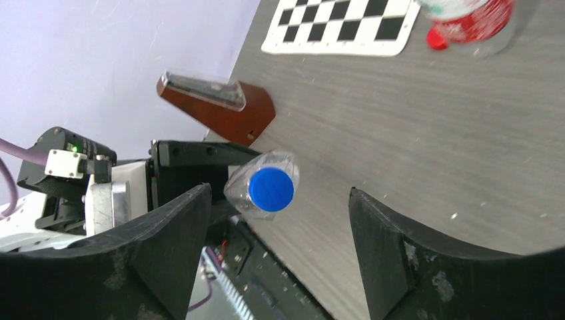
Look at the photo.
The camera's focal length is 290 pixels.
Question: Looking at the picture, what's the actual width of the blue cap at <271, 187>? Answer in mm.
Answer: Somewhere near 31 mm.

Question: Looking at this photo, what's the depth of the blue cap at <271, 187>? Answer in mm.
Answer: It's about 193 mm away.

